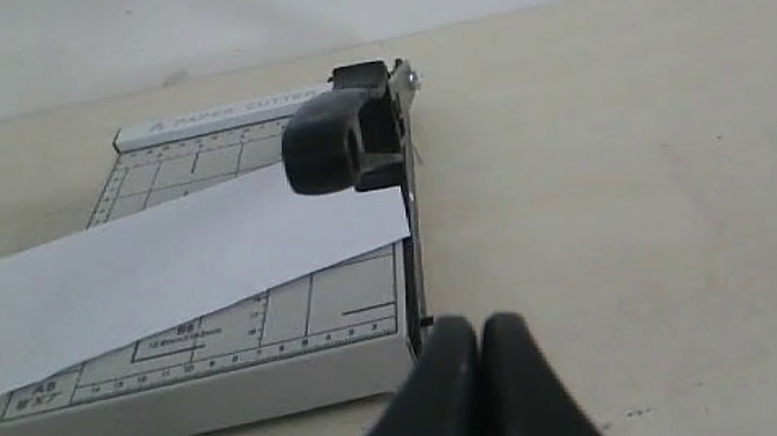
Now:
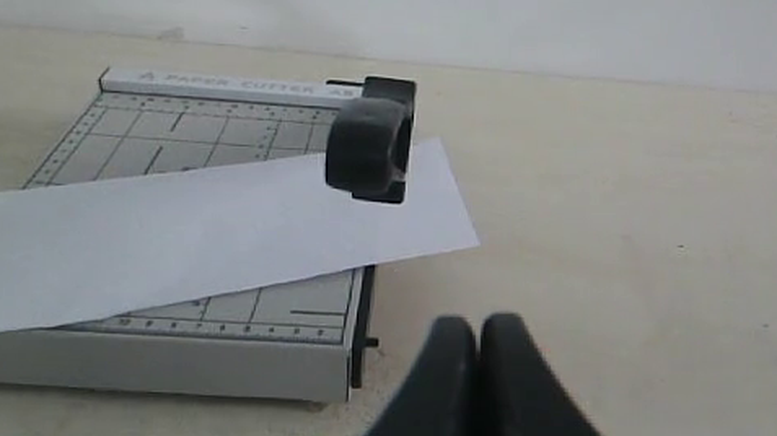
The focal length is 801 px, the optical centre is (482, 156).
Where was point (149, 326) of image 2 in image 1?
[212, 366]
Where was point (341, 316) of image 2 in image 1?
[391, 305]
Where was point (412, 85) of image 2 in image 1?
[381, 64]
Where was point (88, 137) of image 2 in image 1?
[117, 201]
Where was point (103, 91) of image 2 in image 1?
[120, 154]
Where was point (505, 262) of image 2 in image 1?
[545, 205]
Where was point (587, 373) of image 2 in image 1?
[651, 291]
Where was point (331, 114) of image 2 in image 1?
hidden
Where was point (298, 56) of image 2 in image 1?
[299, 61]
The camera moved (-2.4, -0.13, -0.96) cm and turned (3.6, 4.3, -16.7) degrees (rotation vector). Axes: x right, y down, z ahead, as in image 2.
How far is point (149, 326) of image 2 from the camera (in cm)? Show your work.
Same point in image 1: (212, 366)
Lens distortion: small
Corrected for the turn = (212, 366) rotated by (-3.6, -4.3, 16.7) degrees = (80, 327)
Shift in x = 80 - 149 = -69 px
Pixels from centre = 80 - 482 = -402 px
Depth = (focal length * move right - pixels from centre * move ahead) / shift = (801 * (-2.4) - (-402) * (-0.96)) / (-69) = (-1922.4 - 385.92) / (-69) = -2308.32 / (-69) = 33.5 cm
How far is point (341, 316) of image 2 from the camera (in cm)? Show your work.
Same point in image 1: (391, 305)
Lens distortion: small
Corrected for the turn = (391, 305) rotated by (-3.6, -4.3, 16.7) degrees = (281, 317)
Shift in x = 281 - 341 = -60 px
Pixels from centre = 281 - 482 = -201 px
Depth = (focal length * move right - pixels from centre * move ahead) / shift = (801 * (-2.4) - (-201) * (-0.96)) / (-60) = (-1922.4 - 192.96) / (-60) = -2115.36 / (-60) = 35.3 cm
